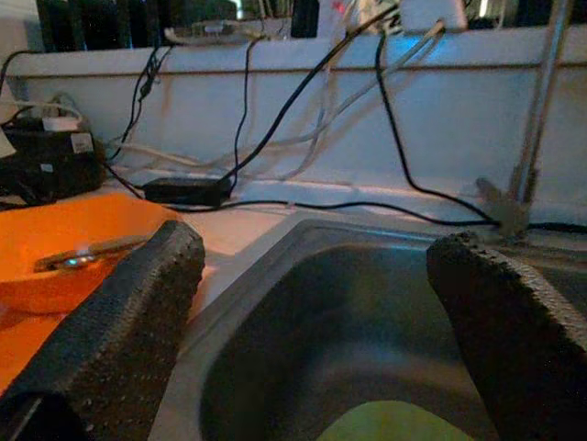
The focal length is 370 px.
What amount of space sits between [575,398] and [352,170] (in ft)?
1.618

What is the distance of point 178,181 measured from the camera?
595 mm

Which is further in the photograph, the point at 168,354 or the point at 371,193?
the point at 371,193

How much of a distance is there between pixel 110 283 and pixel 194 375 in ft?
0.632

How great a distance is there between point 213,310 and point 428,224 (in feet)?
1.061

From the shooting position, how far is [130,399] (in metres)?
0.061

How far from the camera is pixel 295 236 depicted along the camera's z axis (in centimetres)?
46.1

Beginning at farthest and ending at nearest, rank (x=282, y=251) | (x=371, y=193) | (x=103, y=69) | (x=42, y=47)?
(x=42, y=47) > (x=103, y=69) > (x=371, y=193) > (x=282, y=251)

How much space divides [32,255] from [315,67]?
36.5cm

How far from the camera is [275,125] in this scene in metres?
0.468

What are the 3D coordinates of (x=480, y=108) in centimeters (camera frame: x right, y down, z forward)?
(23.1, -13.3, 44.9)

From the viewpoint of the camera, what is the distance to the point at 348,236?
1.519 ft

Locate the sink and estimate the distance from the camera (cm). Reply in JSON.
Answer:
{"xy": [303, 304], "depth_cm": 40.7}

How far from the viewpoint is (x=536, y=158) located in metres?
0.408

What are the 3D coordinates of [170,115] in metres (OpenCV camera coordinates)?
(-0.205, -0.169, 0.609)

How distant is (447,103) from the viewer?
1.510ft

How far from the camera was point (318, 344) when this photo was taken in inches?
17.22

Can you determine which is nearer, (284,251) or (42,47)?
(284,251)
